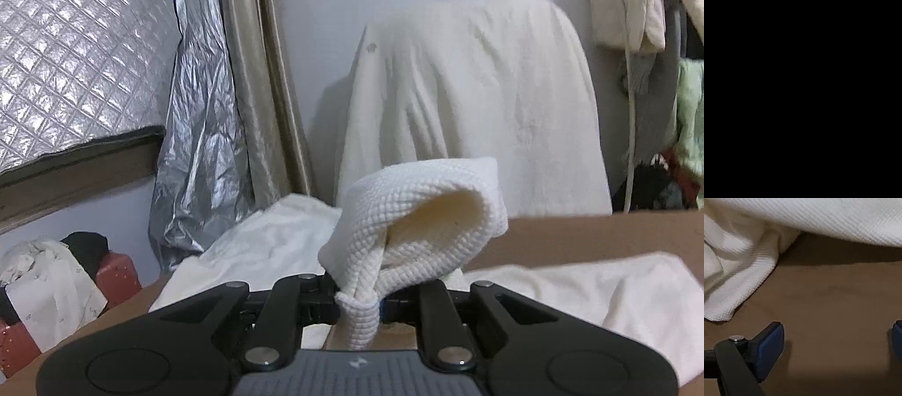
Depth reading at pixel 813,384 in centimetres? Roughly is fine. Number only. 16
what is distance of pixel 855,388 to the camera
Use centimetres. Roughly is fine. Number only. 15
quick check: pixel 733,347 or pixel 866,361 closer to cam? pixel 733,347
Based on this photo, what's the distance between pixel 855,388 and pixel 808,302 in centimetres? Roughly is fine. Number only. 8
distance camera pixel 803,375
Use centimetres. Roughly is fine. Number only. 17
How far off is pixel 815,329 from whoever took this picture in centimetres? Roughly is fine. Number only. 19
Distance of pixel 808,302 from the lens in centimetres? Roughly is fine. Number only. 21
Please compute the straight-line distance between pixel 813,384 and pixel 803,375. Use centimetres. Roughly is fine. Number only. 1
